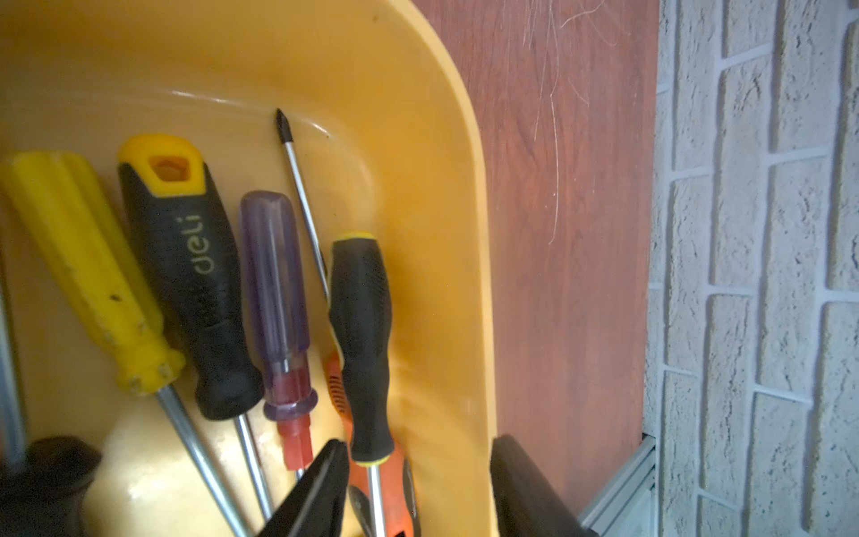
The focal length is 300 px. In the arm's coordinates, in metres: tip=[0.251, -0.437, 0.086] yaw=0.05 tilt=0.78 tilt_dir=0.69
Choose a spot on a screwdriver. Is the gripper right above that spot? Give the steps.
Screwdriver: at (183, 243)
Where the gripper would land: (354, 393)
Offset right in the picture ≈ -0.058 m
Offset up in the picture ≈ 0.060 m
Picture right, in the arm's axes = (cos(yaw), sin(yaw)) = (cos(0.05), sin(0.05)) = (0.999, 0.050)
Picture up, in the arm's axes = (-sin(yaw), cos(yaw)) = (-0.050, 0.999)
Move = offset right × picture right + offset up × picture up = -0.058 × (0.999, 0.050) + 0.060 × (-0.050, 0.999) = (-0.061, 0.057) m
New position = tip + move = (0.251, -0.437) + (-0.061, 0.057) = (0.190, -0.380) m
Length of the move = √((-0.061)² + 0.057²) = 0.083 m
Lined up (within 0.02 m)? 0.083 ≥ 0.02, so no
